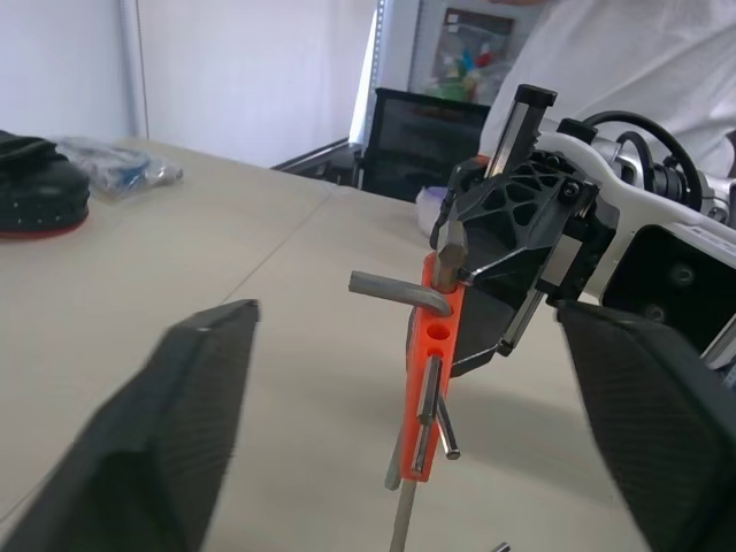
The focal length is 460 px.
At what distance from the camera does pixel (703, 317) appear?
5.7 in

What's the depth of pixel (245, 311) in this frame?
3.6 in

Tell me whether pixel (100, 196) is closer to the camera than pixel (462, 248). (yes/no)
no

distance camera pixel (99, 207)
22.1 in

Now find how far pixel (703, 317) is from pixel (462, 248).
4.0 in

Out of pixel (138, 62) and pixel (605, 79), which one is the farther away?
pixel (138, 62)

